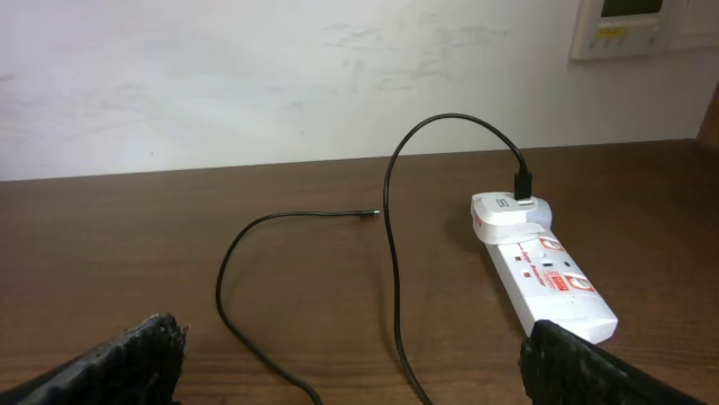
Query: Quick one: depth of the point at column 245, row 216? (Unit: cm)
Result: It's roughly 48.3 centimeters from the lens.
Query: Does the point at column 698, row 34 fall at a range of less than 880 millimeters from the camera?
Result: yep
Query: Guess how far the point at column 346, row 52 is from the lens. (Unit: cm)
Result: That's 54.1 centimeters.
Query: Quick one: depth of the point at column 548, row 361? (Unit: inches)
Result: The camera is 3.3 inches from the point at column 548, row 361.
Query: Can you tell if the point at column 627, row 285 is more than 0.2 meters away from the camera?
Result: yep
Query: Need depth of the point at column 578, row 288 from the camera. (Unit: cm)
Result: The camera is 29.6 centimeters from the point at column 578, row 288.
